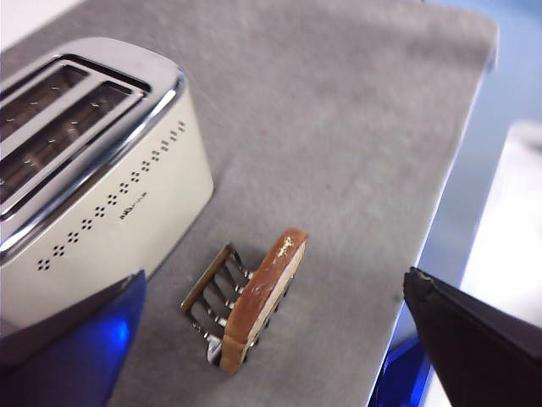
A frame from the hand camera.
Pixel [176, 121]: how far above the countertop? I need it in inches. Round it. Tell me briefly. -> Its height is 6 inches.
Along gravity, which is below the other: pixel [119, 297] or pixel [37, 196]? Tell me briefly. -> Pixel [37, 196] is lower.
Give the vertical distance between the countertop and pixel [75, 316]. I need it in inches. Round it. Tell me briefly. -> Its height is 12 inches.
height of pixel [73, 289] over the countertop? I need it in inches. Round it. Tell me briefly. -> It's 4 inches up.
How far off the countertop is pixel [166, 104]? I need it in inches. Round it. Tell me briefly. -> It's 7 inches up.
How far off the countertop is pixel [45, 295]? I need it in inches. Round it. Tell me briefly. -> Its height is 5 inches.
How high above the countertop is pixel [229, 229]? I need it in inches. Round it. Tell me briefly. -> It's 0 inches up.
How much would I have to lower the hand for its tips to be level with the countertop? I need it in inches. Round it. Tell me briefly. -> I'd estimate 11 inches.
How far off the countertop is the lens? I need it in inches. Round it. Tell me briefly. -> The camera is at 15 inches.
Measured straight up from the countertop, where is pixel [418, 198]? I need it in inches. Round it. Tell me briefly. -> It's 0 inches up.
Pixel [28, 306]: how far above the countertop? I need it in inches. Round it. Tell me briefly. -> It's 4 inches up.
